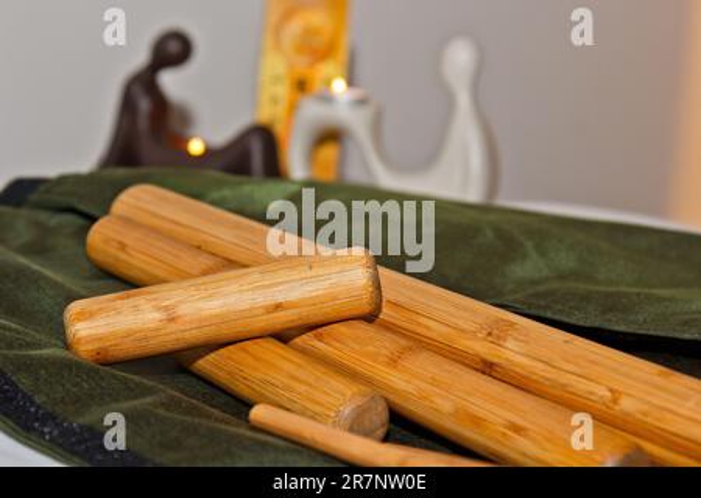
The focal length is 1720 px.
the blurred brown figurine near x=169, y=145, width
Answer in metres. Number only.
0.15
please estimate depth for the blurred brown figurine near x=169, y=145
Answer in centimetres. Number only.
150
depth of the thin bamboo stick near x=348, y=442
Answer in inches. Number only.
30
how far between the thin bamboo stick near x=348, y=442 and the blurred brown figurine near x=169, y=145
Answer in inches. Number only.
31
